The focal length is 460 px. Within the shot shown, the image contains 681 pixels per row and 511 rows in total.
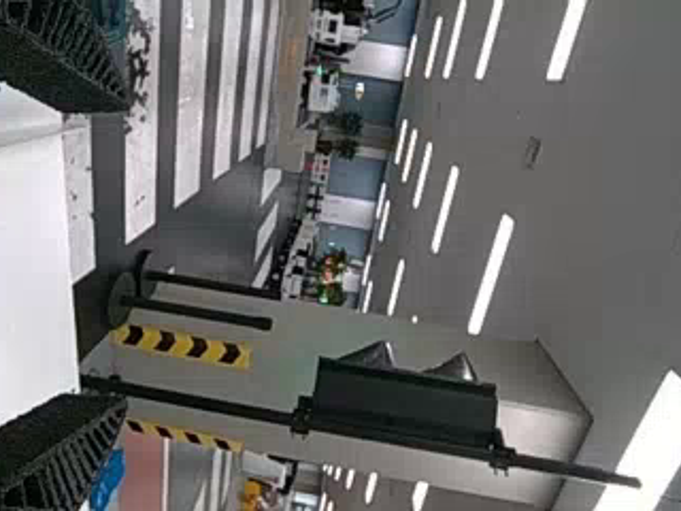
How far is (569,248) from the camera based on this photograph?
10.389ft

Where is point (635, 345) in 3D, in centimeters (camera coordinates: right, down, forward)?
(145.1, 44.8, 238.8)

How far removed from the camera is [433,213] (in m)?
7.342

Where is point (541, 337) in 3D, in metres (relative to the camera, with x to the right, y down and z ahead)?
(1.394, 0.573, 3.331)

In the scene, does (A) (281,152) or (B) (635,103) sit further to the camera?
(A) (281,152)

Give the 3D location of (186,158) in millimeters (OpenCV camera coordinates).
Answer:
(-1122, -704, 3267)

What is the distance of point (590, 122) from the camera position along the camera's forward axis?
3195mm

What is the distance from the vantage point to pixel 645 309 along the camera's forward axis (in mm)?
2354

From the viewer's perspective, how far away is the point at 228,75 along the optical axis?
4.009 metres

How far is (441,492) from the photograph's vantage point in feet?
14.907

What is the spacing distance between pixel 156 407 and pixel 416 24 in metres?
13.776

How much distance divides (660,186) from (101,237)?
9.235 feet

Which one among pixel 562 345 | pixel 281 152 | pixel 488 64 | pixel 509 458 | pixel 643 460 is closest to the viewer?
pixel 509 458

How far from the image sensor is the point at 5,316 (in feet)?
1.760

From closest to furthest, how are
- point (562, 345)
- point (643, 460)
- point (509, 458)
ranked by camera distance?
1. point (509, 458)
2. point (643, 460)
3. point (562, 345)

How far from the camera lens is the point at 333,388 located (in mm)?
1834

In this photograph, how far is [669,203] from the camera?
2.326 meters

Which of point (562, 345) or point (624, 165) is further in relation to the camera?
point (562, 345)

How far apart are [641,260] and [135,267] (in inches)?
109.60

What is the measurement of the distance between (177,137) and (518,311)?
287.7 centimetres

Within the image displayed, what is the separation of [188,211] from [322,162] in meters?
11.362

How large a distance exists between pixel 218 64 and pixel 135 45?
150.9cm

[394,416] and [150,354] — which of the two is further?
[150,354]
